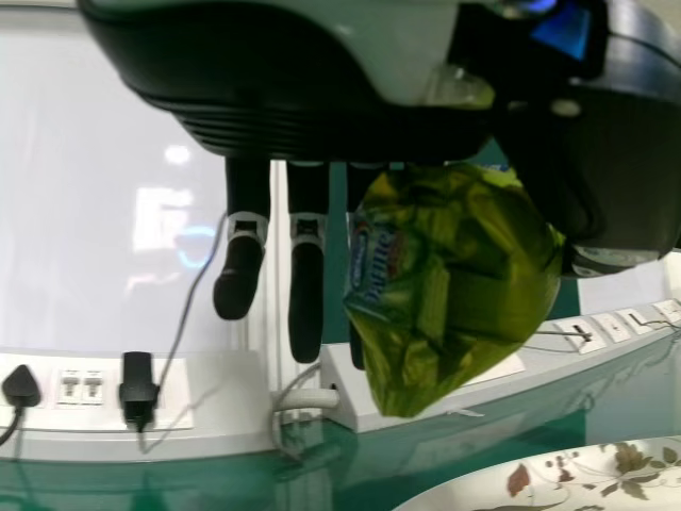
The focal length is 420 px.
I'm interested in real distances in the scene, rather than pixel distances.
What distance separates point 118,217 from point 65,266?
0.242 feet

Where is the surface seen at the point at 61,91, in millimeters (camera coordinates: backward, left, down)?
(-382, 323, -175)

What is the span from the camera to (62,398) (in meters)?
0.28

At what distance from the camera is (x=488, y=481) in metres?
0.21

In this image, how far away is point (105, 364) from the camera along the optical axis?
31.7 cm

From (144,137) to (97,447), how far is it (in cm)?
31.6

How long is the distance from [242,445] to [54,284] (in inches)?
9.27

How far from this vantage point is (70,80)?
389 mm

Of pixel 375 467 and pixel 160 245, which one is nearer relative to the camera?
pixel 375 467

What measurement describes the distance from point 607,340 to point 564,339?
0.375ft

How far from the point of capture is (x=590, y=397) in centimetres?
42.9

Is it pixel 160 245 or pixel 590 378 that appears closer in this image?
pixel 160 245

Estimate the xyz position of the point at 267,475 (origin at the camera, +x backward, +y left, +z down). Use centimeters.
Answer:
(-28.2, 6.1, 17.3)

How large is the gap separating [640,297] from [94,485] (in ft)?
3.31

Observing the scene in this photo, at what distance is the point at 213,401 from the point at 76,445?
0.12 m

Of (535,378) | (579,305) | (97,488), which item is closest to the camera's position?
(97,488)

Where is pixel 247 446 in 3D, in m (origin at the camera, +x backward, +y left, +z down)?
(-0.319, 0.084, 0.168)

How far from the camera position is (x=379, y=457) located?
0.32 metres

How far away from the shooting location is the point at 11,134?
348 mm

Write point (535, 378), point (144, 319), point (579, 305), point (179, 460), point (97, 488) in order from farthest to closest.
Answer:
1. point (579, 305)
2. point (535, 378)
3. point (144, 319)
4. point (179, 460)
5. point (97, 488)

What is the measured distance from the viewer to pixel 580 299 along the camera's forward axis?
66.6 cm

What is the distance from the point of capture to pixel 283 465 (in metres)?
0.30

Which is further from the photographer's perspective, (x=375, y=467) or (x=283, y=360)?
(x=283, y=360)
